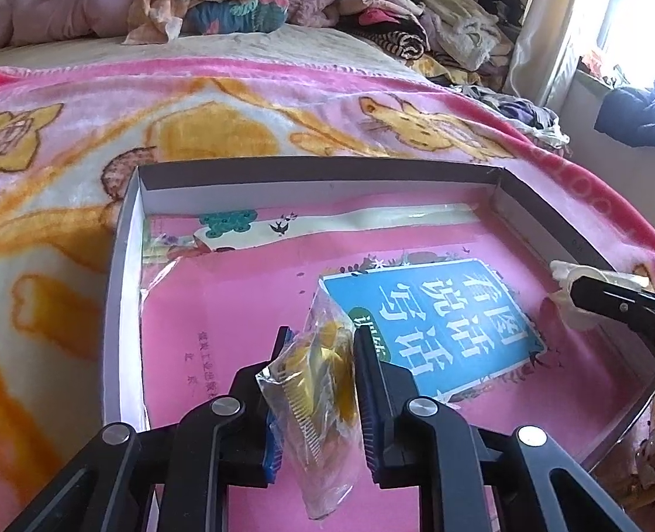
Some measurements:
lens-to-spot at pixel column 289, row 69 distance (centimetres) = 55
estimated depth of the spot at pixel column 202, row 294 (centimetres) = 17
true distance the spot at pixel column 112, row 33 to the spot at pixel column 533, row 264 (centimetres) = 113
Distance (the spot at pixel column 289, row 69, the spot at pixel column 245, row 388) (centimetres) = 59
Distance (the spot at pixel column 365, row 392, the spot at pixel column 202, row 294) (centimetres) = 11
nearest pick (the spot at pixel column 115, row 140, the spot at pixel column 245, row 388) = spot at pixel column 245, row 388
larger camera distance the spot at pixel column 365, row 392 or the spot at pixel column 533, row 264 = spot at pixel column 533, row 264
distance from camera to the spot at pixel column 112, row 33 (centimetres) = 74
